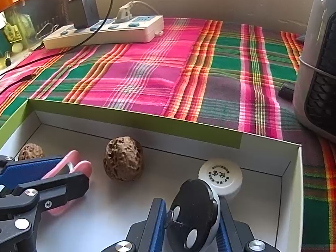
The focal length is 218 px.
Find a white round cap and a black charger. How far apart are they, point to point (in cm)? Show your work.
White round cap: pixel (220, 177), depth: about 12.7 cm
Black charger: pixel (84, 11), depth: about 30.3 cm
Difference across the image: about 34.1 cm
Depth difference = 30.3 - 12.7 = 17.6 cm
Total distance = sqrt(difference across the image^2 + depth difference^2) = sqrt(34.1^2 + 17.6^2) = 38.4 cm
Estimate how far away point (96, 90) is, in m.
0.226
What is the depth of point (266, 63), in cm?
25.9
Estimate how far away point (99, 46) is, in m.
0.316
